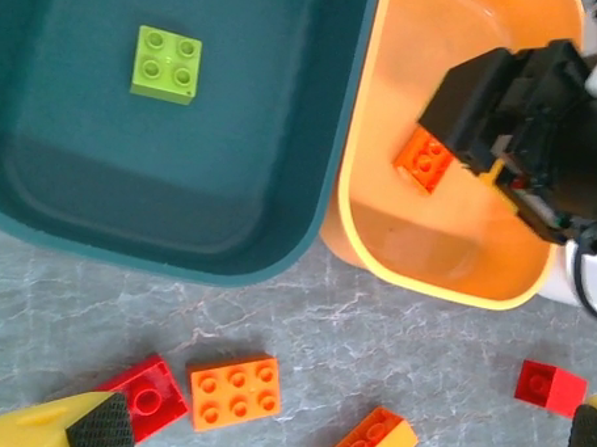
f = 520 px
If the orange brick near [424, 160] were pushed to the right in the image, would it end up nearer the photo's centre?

No.

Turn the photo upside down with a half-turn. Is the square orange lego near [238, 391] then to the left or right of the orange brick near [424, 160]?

Right.

